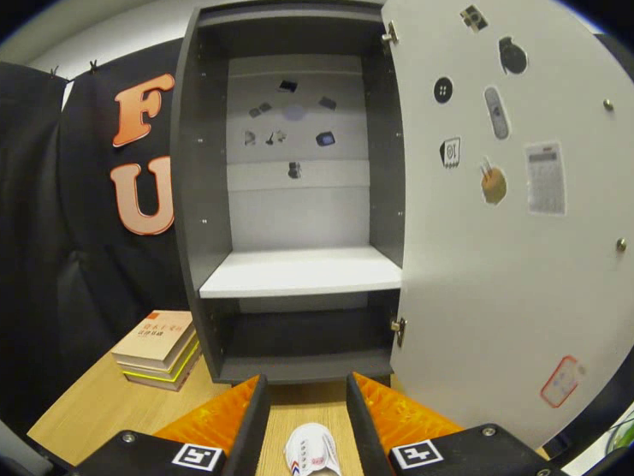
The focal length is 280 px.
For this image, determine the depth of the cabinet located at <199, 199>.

Approximately 17.3 inches.

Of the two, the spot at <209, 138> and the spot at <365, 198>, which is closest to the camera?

The spot at <209, 138>.

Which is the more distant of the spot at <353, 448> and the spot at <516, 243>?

The spot at <353, 448>.

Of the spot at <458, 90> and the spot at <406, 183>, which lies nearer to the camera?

The spot at <458, 90>.

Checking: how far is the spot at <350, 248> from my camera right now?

Approximately 25.1 inches.

